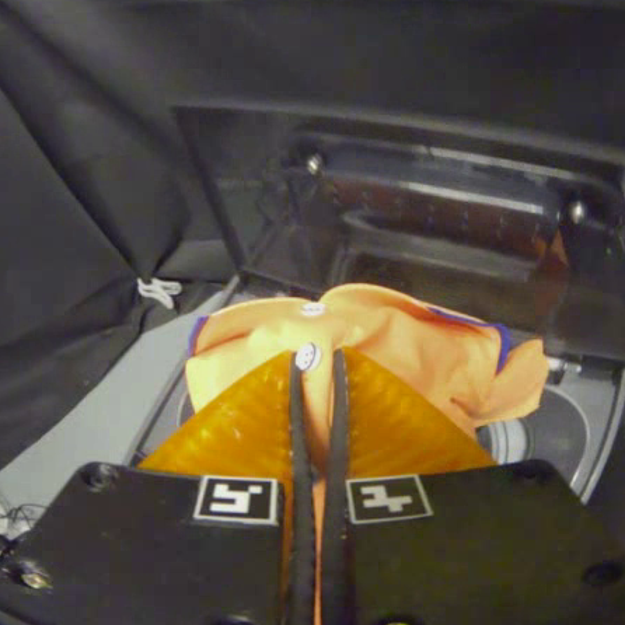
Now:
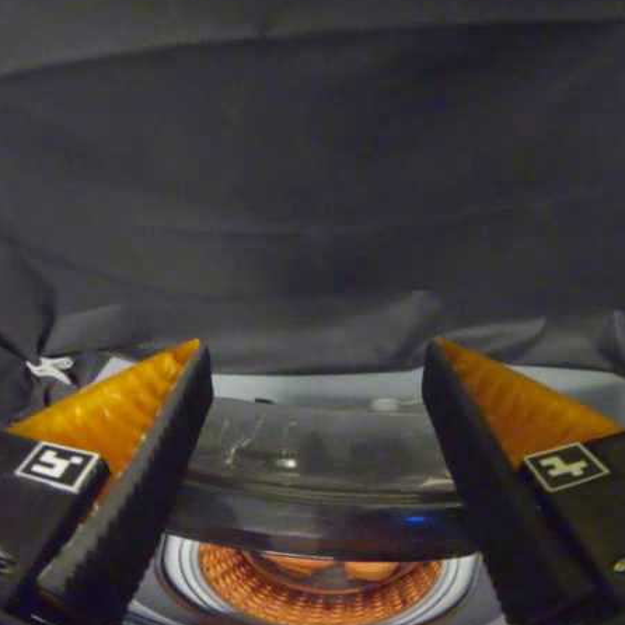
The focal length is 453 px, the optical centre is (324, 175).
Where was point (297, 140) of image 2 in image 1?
[448, 79]
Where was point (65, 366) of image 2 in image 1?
[173, 291]
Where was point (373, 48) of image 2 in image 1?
[509, 14]
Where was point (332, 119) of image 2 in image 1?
[476, 65]
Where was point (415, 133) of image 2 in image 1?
[533, 85]
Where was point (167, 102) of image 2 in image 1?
[360, 36]
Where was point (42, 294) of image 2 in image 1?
[178, 217]
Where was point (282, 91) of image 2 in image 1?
[444, 38]
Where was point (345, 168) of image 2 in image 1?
[479, 108]
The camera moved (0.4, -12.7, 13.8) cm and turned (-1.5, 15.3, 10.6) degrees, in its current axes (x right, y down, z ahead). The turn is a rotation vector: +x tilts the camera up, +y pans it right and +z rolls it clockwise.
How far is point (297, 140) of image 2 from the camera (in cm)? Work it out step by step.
In image 1: (448, 79)
Lens distortion: too large to triangulate
Depth: about 41.1 cm
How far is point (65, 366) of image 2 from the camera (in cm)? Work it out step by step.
In image 1: (173, 291)
Lens distortion: too large to triangulate
Depth: about 86.1 cm
